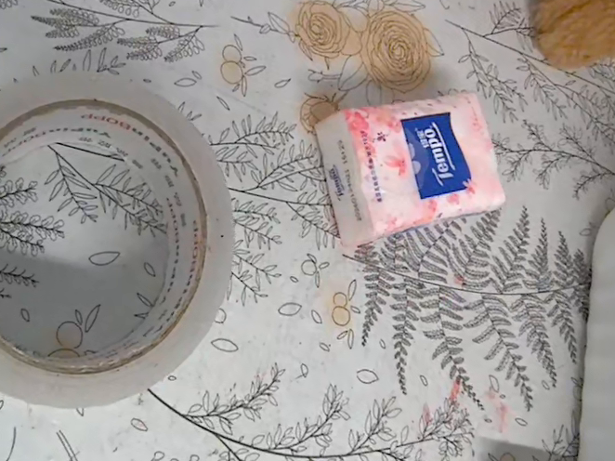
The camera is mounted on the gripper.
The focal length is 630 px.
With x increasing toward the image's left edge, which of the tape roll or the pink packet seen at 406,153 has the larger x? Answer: the tape roll
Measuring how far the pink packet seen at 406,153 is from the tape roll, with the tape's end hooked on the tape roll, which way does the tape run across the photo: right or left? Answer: right
